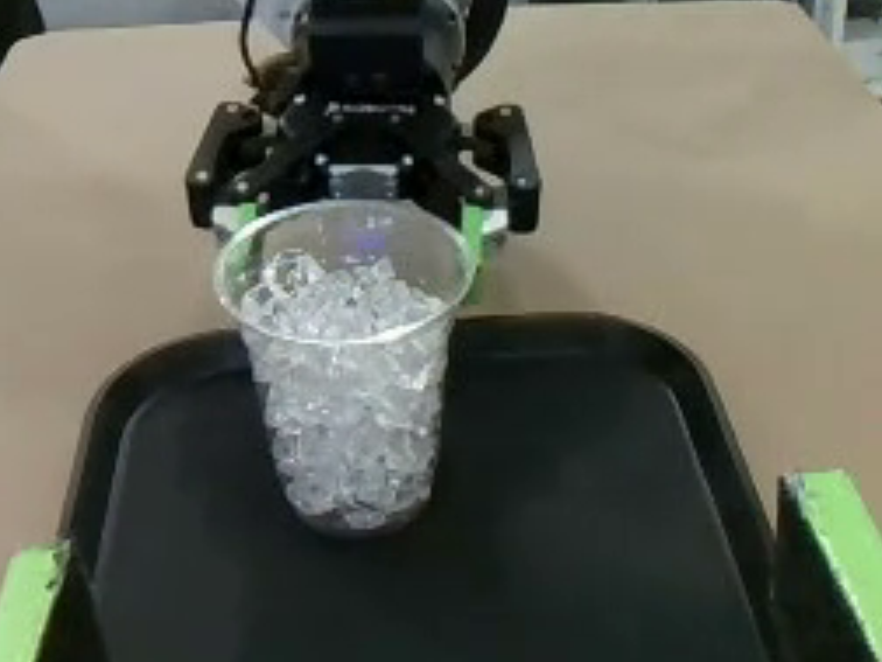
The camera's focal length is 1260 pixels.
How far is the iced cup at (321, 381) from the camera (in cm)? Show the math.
Actual span ≈ 11.8 cm
Edge pixels: (295, 510), (359, 205)
Apparent span = sqrt((359 - 295)^2 + (510 - 205)^2) = 312 px
Depth = focal length * actual span / apparent span = 1260 * 11.8 / 312 = 47.7 cm
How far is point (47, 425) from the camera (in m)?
0.526
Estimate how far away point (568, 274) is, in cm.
62.8
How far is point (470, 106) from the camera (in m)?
0.792
